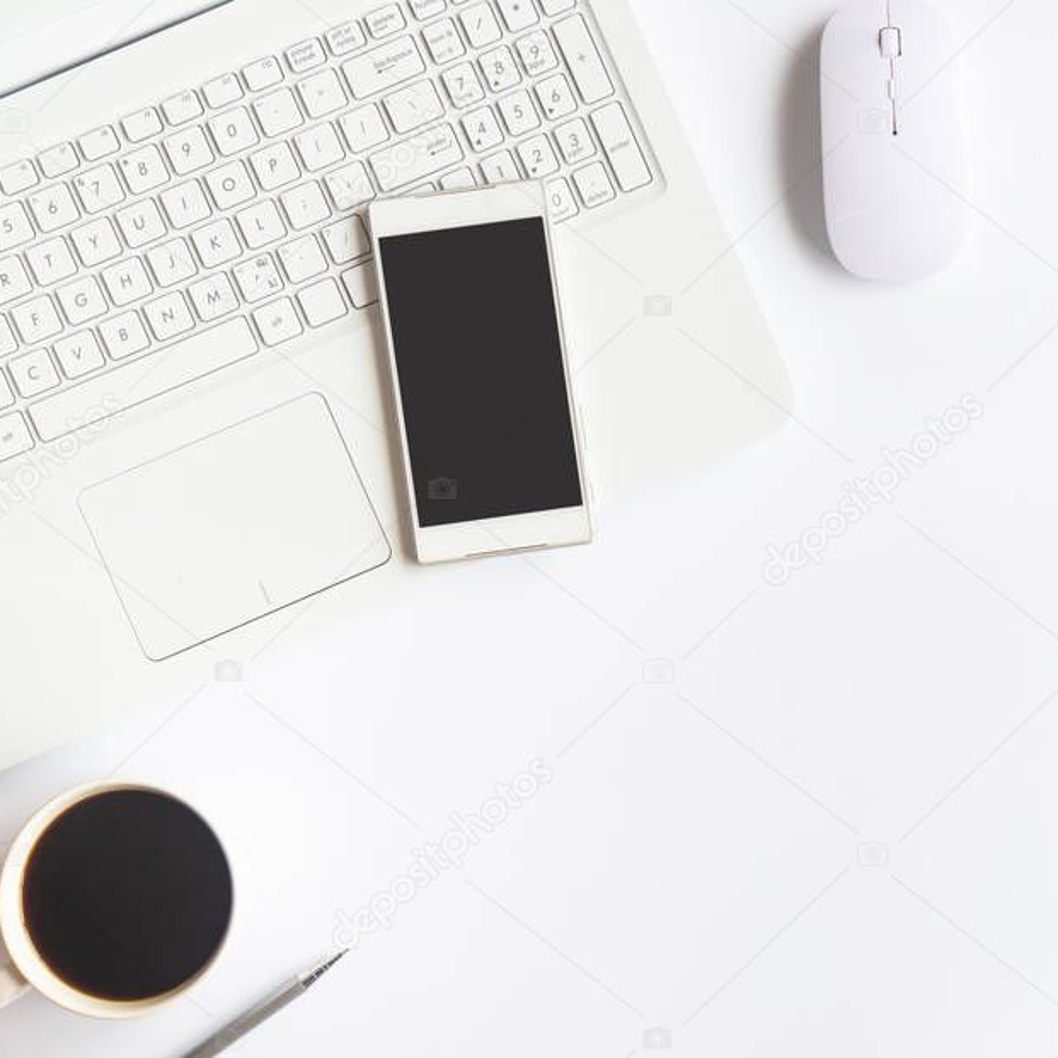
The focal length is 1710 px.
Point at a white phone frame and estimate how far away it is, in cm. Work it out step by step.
Location: (496, 527)
Edge pixels: (450, 191), (503, 551)
Apparent size = sqrt((503 - 450)^2 + (551 - 191)^2) = 364 px
Physical size: about 14.4 cm
Depth = focal length * physical size / apparent size = 1710 * 14.4 / 364 = 67.6 cm
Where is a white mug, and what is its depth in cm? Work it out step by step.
Location: (24, 946)
Edge pixels: (40, 810), (70, 1011)
Apparent size = sqrt((70 - 40)^2 + (1011 - 810)^2) = 203 px
Physical size: about 7.7 cm
Depth = focal length * physical size / apparent size = 1710 * 7.7 / 203 = 64.9 cm
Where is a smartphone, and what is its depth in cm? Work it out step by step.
Location: (479, 373)
Edge pixels: (454, 196), (506, 551)
Apparent size = sqrt((506 - 454)^2 + (551 - 196)^2) = 359 px
Physical size: about 14.2 cm
Depth = focal length * physical size / apparent size = 1710 * 14.2 / 359 = 67.6 cm
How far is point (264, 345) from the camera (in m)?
0.676
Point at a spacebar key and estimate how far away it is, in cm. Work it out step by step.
Location: (142, 380)
Edge pixels: (36, 423), (254, 333)
Apparent size = sqrt((254 - 36)^2 + (423 - 333)^2) = 236 px
Physical size: about 9.3 cm
Depth = focal length * physical size / apparent size = 1710 * 9.3 / 236 = 67.4 cm
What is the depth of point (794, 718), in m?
0.702
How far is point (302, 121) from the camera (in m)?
0.677
